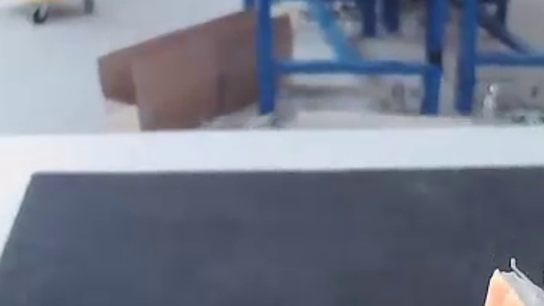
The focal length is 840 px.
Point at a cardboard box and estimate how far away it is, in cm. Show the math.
Location: (190, 76)
Edge pixels: (172, 33), (200, 123)
Apparent size = sqrt((200 - 172)^2 + (123 - 33)^2) = 94 px
Actual size: about 33.9 cm
Depth = focal length * actual size / apparent size = 840 * 33.9 / 94 = 302.9 cm
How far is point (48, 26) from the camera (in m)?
4.63
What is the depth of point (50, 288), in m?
0.74
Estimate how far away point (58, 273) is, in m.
0.77
